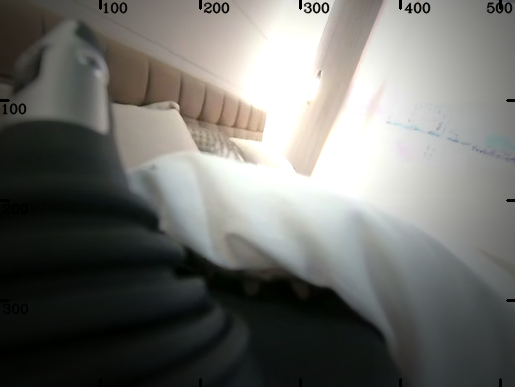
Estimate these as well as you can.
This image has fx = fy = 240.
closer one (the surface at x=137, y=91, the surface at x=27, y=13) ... The surface at x=27, y=13.
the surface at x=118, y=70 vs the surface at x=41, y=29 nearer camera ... The surface at x=41, y=29.
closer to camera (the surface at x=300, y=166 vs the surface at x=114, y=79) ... The surface at x=114, y=79.
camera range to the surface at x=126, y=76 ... 91.0 centimetres.
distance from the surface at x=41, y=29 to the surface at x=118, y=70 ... 24.8 centimetres.
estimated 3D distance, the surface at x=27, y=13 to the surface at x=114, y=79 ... 28.6 centimetres.
